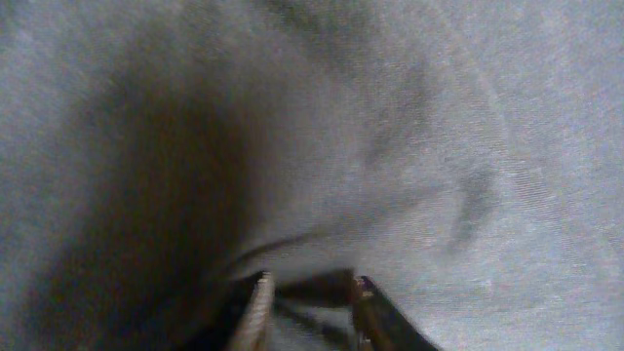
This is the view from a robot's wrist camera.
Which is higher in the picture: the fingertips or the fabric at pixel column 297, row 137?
The fabric at pixel column 297, row 137.
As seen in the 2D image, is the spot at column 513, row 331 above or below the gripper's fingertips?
Below.
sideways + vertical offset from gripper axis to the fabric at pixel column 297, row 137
Left: 0.4 cm, up: 4.0 cm.
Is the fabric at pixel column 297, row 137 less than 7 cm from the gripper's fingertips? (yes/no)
Yes.
